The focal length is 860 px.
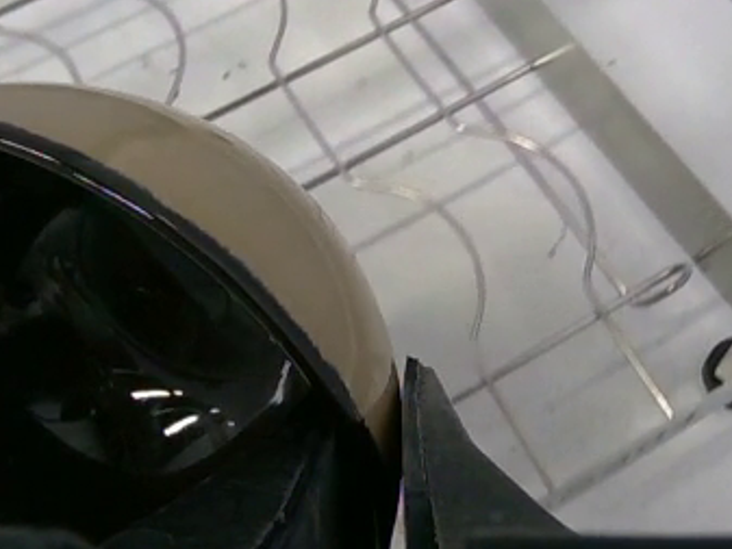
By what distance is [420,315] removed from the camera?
0.943 feet

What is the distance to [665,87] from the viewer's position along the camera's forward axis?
32.2cm

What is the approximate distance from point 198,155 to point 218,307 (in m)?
0.051

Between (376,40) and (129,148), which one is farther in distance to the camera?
(376,40)

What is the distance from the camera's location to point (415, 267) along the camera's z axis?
0.296 m

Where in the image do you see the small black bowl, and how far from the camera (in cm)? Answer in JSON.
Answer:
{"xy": [24, 333], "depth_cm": 16.0}

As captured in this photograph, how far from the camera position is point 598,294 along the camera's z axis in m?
0.286

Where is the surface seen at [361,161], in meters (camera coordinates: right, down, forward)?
(-0.001, -0.041, 0.316)

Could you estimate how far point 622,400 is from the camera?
270 millimetres

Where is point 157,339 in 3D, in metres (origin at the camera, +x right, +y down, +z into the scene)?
(-0.040, 0.012, 0.165)

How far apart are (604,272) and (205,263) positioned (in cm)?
21.1

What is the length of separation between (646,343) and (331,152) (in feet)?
0.428

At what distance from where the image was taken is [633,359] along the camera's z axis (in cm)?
27.2

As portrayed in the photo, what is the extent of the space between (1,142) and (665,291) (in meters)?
0.230

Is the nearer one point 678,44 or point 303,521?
point 303,521

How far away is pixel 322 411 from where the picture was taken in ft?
0.383

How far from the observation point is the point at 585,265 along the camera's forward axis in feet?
0.952
